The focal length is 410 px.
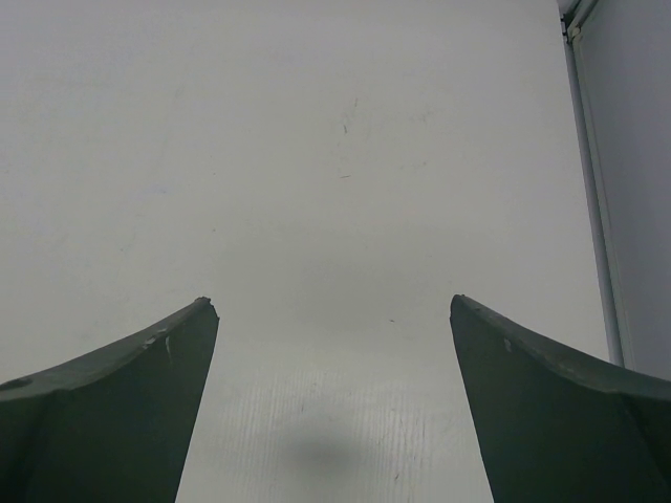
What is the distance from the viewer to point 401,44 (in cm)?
55.5

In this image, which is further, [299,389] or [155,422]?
[299,389]

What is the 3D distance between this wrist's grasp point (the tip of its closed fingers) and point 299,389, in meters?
0.260

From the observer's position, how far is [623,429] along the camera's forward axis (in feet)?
0.198

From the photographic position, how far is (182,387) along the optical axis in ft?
0.379

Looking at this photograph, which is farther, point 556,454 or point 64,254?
point 64,254

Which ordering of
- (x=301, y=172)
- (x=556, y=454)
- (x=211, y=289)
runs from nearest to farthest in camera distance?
1. (x=556, y=454)
2. (x=211, y=289)
3. (x=301, y=172)

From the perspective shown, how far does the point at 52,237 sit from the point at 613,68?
0.727 m

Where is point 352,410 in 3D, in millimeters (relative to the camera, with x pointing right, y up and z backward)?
(15, -143, -380)

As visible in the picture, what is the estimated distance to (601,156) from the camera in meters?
0.544

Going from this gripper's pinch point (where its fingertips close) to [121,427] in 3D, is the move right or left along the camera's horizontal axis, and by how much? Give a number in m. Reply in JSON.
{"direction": "left", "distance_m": 0.043}

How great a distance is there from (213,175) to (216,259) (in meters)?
0.104

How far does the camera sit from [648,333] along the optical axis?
441mm

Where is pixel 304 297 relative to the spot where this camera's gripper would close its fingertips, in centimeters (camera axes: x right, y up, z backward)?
(-3.1, -2.3, -26.8)

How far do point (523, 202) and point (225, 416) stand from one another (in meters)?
0.392

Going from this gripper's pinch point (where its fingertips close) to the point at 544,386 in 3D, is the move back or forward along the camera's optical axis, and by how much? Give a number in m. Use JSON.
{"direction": "back", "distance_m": 0.066}

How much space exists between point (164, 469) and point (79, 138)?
1.626ft

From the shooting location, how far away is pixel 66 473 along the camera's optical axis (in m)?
0.068

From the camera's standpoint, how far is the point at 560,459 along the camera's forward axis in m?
0.077

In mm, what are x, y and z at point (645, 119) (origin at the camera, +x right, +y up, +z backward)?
(368, 164, -483)

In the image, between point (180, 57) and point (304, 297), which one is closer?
point (304, 297)

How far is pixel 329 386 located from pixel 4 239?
374mm

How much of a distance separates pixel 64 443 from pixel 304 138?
18.02 inches

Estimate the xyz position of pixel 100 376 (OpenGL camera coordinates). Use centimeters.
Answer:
(-4.5, -2.3, -7.8)

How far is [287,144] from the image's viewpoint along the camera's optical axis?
0.487m

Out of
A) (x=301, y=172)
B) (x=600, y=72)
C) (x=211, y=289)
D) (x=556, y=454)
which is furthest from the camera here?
(x=600, y=72)

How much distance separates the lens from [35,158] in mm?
466
